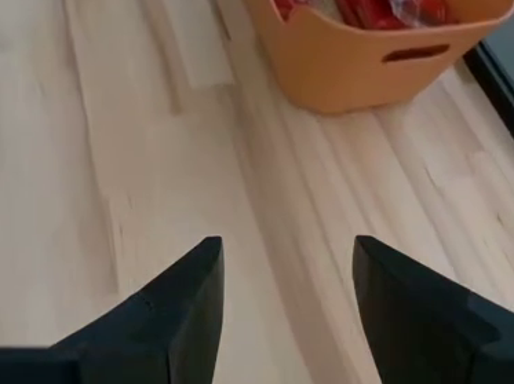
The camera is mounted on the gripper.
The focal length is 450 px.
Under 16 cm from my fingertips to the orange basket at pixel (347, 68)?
no
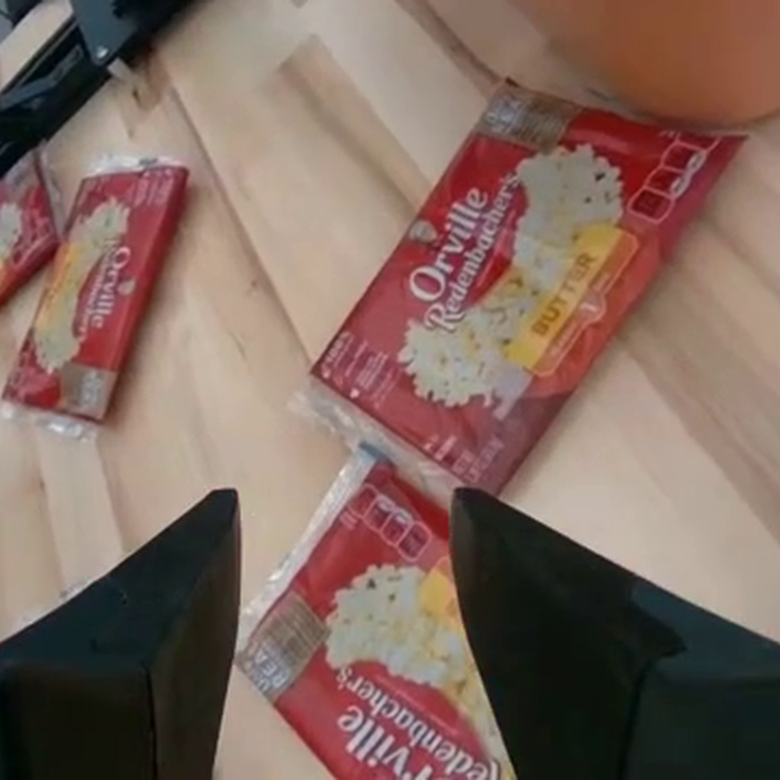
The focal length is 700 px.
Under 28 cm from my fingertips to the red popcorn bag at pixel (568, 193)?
yes
